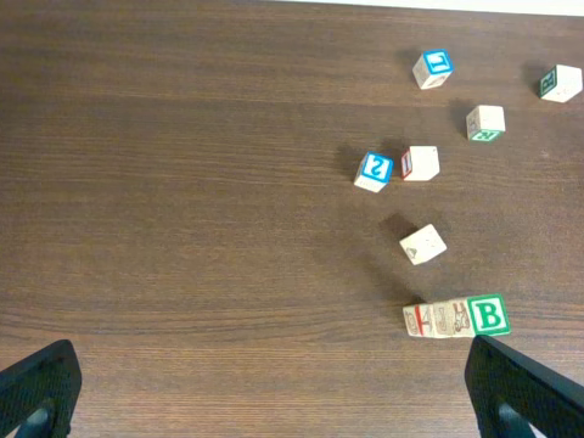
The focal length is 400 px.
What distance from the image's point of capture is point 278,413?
389mm

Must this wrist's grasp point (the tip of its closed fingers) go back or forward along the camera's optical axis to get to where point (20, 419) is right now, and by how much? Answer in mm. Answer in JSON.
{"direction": "back", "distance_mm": 24}

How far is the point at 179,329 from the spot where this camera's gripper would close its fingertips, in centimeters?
33.2

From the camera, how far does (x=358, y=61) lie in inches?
19.70

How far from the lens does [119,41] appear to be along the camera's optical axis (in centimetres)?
47.4

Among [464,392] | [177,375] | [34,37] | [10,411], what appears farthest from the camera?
[34,37]

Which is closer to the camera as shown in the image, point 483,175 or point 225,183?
point 225,183

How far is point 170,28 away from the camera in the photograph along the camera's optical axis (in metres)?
0.486

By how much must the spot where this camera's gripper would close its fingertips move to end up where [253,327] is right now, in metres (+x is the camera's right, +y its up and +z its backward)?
(-0.035, -0.079, -0.311)

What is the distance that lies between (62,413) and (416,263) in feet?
1.293

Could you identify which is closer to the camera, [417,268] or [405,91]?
[417,268]

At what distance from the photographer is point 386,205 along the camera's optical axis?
45.6cm

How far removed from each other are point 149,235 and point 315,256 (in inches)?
7.14

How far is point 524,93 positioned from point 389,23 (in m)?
0.194

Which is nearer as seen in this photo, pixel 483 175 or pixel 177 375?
pixel 177 375

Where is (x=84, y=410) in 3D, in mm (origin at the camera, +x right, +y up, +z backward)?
(-201, -185, -370)

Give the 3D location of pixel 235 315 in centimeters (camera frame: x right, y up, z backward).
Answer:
(-5.9, -10.0, -40.8)

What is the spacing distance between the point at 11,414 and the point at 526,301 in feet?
1.606

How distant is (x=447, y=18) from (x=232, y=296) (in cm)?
45.5

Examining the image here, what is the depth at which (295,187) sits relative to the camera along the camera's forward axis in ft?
1.475

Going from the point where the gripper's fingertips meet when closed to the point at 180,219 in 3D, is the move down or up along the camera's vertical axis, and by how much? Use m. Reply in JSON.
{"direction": "up", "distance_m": 0.033}

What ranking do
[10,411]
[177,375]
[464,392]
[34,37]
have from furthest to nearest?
[34,37] > [464,392] > [177,375] > [10,411]

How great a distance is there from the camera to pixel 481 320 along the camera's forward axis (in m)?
0.311

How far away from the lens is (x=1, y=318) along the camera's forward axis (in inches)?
15.06

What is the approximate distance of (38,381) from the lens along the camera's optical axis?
0.076m

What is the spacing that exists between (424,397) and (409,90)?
35.4 cm

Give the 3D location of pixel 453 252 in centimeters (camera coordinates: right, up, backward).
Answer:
(18.0, -3.8, -44.9)
